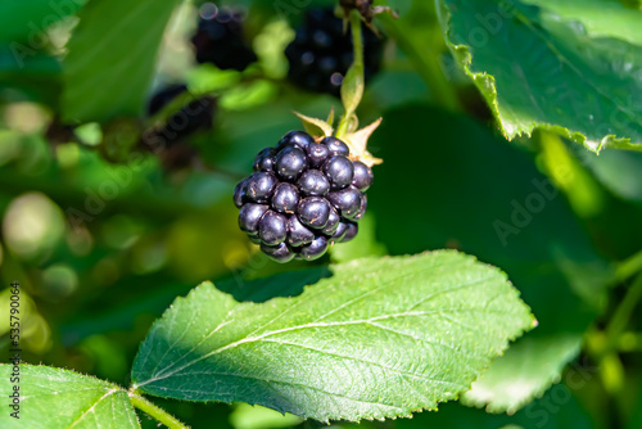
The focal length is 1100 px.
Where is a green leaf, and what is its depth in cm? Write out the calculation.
Position in the image: (340, 339)
Endpoints: (132, 370), (529, 316)
Size in pixels = sqrt((529 - 132)^2 + (370 - 316)^2) = 401 px
Physical size: about 6.1 cm
Depth = focal length * physical size / size in pixels = 1100 * 6.1 / 401 = 16.7 cm
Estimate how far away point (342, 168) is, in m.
0.161
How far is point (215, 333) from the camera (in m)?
0.169
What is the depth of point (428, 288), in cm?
17.3
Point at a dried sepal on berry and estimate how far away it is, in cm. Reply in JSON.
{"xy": [362, 144], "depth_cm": 17.3}
